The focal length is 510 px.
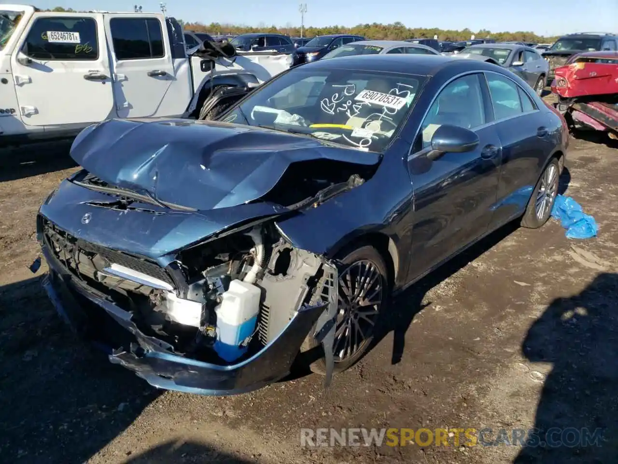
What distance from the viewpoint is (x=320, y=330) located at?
2.59m

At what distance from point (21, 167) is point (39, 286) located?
14.1 feet

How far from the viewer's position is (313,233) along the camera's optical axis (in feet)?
8.64

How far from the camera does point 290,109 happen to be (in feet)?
12.7

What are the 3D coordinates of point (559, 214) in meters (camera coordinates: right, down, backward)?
(2.93, -0.21, -5.93)

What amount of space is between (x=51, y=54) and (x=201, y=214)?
5.78 meters

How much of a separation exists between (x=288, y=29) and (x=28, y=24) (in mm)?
66583

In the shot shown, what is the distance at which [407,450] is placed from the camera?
2.63 meters

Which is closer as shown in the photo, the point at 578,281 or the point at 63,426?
the point at 63,426

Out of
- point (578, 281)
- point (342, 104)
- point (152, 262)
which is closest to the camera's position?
point (152, 262)

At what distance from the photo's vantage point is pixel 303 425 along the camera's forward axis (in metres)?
2.75

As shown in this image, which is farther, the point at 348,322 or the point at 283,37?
the point at 283,37

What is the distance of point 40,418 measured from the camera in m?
2.72

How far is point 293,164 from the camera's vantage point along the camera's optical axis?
8.84 feet

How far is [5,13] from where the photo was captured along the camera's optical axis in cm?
678

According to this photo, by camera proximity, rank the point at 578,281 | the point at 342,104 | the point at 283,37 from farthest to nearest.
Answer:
the point at 283,37 > the point at 578,281 > the point at 342,104

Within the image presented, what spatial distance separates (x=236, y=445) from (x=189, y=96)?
677 cm

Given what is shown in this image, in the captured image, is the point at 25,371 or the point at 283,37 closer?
the point at 25,371

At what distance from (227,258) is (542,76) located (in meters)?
15.7

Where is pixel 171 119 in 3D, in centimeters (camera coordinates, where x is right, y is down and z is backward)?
(-94, -77, -347)

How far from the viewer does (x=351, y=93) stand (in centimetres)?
372

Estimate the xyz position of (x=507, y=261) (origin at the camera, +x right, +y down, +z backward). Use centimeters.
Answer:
(189, 28, -484)

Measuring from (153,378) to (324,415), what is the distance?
97cm
